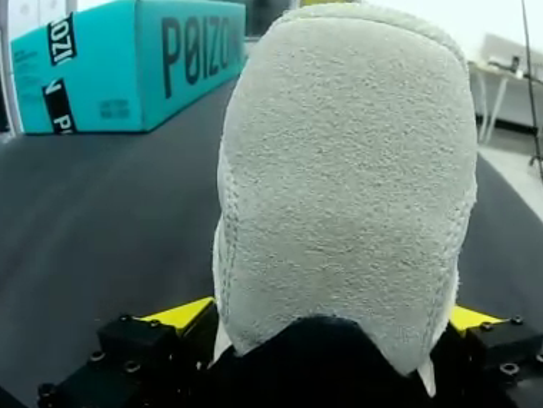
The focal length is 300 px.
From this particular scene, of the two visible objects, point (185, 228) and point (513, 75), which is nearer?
point (185, 228)

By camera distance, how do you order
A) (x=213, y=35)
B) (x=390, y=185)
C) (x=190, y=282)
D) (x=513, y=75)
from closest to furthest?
1. (x=390, y=185)
2. (x=190, y=282)
3. (x=213, y=35)
4. (x=513, y=75)

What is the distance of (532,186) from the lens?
1701 mm

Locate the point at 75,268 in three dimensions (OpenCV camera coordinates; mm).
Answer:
(-123, 40, 154)

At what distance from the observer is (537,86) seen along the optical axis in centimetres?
211.7

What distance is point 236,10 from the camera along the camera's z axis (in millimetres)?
522

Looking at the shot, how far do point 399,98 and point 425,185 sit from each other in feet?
0.07

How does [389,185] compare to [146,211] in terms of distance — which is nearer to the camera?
[389,185]

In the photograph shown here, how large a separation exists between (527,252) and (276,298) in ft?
0.65

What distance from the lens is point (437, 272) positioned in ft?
0.21

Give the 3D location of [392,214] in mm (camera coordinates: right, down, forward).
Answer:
(27, 2, 63)

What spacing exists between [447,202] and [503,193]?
23.8 cm

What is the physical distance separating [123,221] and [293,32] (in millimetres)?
177

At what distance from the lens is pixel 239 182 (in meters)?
0.07

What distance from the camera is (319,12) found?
64 millimetres

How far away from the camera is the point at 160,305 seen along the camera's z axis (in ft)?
0.45

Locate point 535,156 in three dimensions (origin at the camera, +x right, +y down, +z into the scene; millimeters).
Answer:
(2553, -451, 2094)

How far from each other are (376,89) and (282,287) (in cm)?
5.2

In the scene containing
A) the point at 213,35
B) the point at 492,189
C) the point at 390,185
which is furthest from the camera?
the point at 213,35

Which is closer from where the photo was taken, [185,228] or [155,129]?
[185,228]

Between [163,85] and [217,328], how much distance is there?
32.4 cm

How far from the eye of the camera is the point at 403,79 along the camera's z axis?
59 mm

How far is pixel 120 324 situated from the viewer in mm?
82
